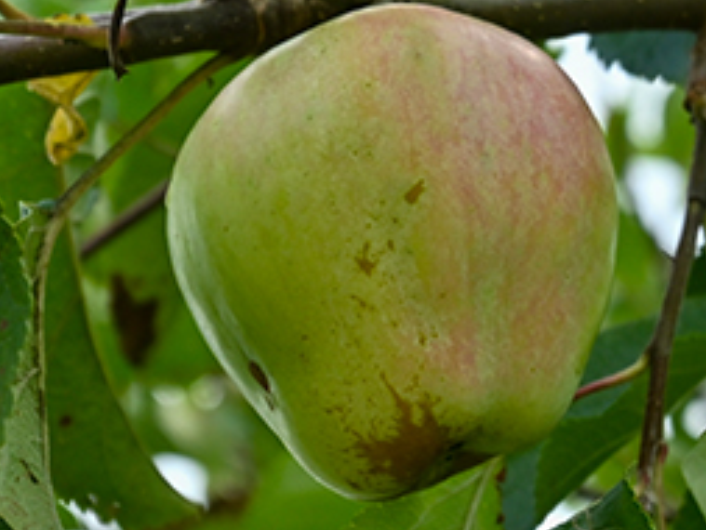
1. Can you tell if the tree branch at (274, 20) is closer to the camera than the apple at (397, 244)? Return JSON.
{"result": false}
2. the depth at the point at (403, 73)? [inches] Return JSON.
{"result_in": 13}
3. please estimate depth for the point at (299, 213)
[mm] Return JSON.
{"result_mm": 334}
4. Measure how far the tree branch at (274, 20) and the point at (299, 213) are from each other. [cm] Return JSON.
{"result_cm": 6}
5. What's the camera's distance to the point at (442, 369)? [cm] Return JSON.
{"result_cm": 33}
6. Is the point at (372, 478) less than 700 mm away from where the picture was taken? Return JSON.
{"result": true}
